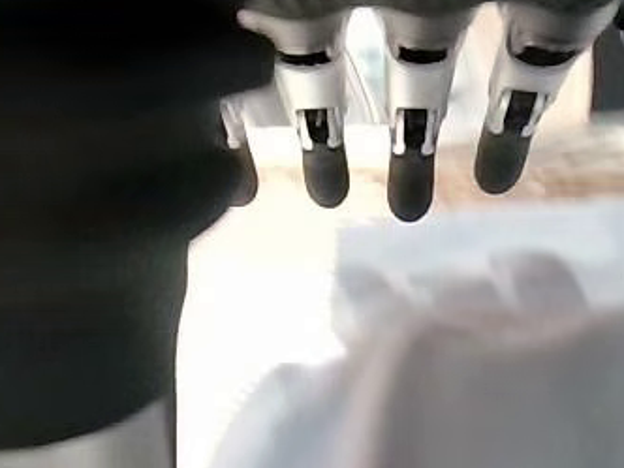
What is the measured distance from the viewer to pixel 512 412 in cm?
17.7

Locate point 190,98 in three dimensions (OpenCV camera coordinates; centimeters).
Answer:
(-1.1, -1.2, 5.7)

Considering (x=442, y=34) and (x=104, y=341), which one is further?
(x=442, y=34)

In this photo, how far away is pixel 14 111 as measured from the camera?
49 millimetres

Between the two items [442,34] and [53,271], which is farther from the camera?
[442,34]

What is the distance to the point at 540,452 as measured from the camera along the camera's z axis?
0.17 metres

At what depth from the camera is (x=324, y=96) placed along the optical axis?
156 mm

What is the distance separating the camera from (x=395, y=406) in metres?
0.19

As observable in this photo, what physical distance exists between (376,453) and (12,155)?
0.15 meters

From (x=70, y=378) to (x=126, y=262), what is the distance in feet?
0.05

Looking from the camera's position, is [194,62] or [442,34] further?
[442,34]

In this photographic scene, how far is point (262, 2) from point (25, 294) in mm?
47

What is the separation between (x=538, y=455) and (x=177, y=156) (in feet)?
0.50

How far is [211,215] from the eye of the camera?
64 millimetres

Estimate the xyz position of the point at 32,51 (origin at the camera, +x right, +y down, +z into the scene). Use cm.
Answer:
(-2.1, -1.3, 4.8)

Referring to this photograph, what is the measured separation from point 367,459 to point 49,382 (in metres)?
0.13

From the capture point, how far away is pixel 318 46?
0.13 metres

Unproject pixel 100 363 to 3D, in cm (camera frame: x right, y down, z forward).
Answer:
(-2.3, 1.4, 6.4)

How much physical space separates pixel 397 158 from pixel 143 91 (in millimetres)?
124

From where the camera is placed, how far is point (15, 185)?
5.3cm

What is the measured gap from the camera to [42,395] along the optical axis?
0.06 metres
